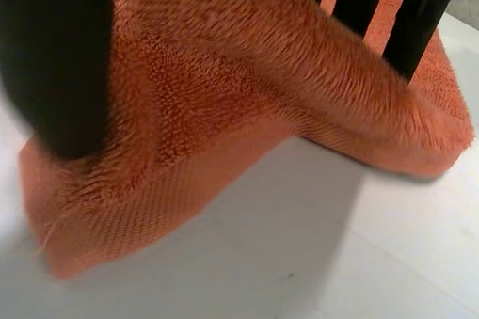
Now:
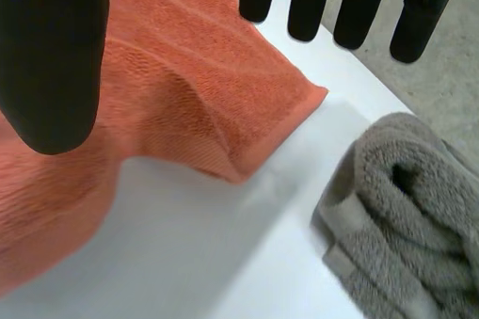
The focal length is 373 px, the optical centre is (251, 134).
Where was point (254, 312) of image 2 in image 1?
out of view
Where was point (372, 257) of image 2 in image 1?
out of view
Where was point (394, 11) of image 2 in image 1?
out of view
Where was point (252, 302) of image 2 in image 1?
out of view
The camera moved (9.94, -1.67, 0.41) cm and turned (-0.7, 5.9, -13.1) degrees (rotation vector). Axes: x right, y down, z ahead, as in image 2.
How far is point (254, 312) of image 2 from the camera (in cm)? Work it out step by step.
In image 1: out of view, so can't triangulate
Depth ≈ 19.0 cm
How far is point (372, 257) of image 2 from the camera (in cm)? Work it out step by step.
In image 1: out of view, so can't triangulate
Depth ≈ 22.4 cm
